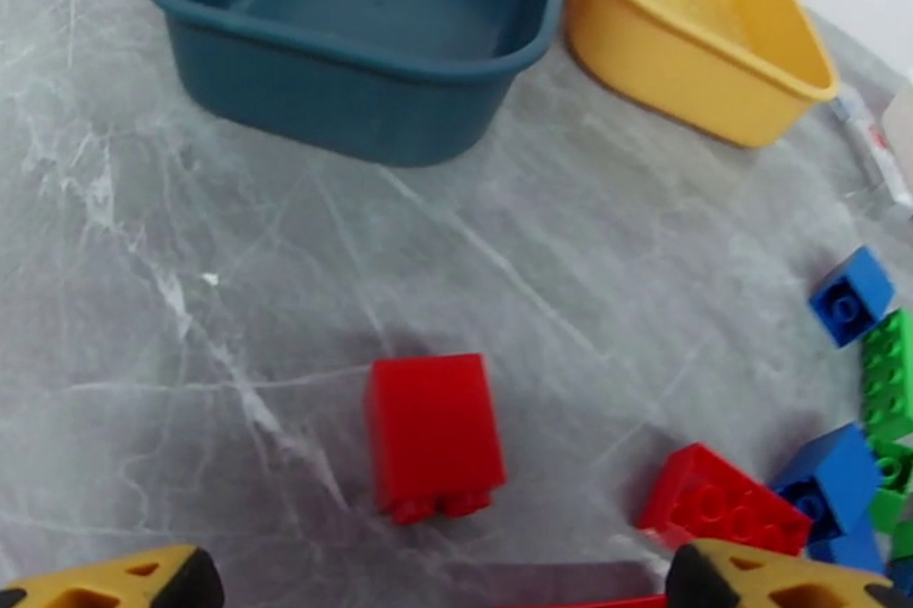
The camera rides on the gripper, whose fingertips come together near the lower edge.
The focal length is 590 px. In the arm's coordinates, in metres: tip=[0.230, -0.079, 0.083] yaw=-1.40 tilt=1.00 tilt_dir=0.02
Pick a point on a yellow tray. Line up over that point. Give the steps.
Yellow tray: pixel (680, 43)
Going straight down, the gripper lands at: (394, 580)
Error right in the image ≈ 0.114 m
Error up in the image ≈ 0.215 m
Image right, in the arm's axes = (cos(yaw), sin(yaw)) = (cos(-1.40), sin(-1.40)) = (0.170, -0.985)
Image up, in the arm's axes = (-sin(yaw), cos(yaw)) = (0.985, 0.170)
Move = error right × image right + error up × image up = 0.114 × (0.170, -0.985) + 0.215 × (0.985, 0.170) = (0.231, -0.076) m
New position = tip + move = (0.230, -0.079) + (0.231, -0.076) = (0.461, -0.155) m
Length of the move = √(0.231² + (-0.076)²) = 0.243 m
Lined up before moving (within 0.02 m)? 0.243 ≥ 0.02, so no
